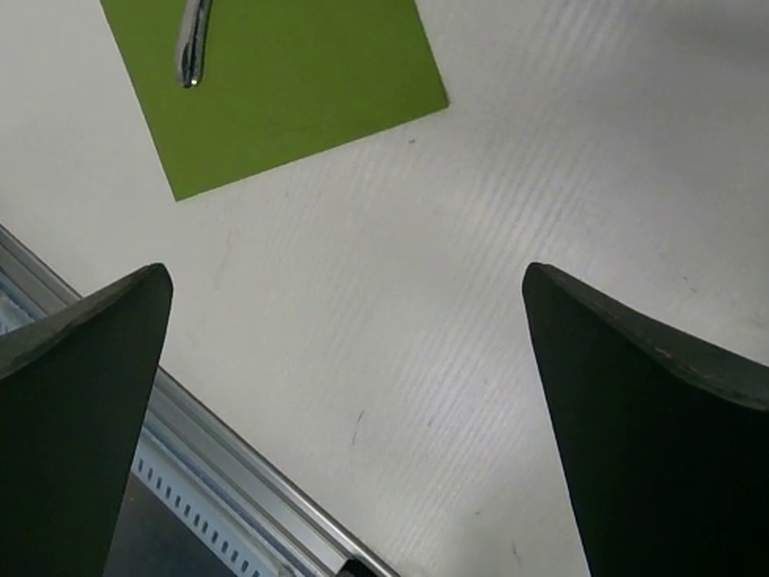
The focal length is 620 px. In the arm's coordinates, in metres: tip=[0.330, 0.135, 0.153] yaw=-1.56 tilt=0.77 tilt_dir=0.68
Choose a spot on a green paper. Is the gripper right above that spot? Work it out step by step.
Green paper: at (320, 58)
Where the gripper would land: (518, 161)
Gap right in the image ~ -0.103 m
Gap up in the image ~ 0.040 m
Image right, in the arm's axes = (cos(yaw), sin(yaw)) = (cos(-1.56), sin(-1.56)) = (0.011, -1.000)
Image up, in the arm's axes = (-sin(yaw), cos(yaw)) = (1.000, 0.011)
Move = gap right * image right + gap up * image up = -0.103 * (0.011, -1.000) + 0.040 * (1.000, 0.011) = (0.039, 0.103) m
New position = tip + move = (0.330, 0.135) + (0.039, 0.103) = (0.369, 0.238) m
Distance to move = sqrt(0.039**2 + 0.103**2) = 0.110 m
Lined up (within 0.02 m)? 0.110 >= 0.02, so no
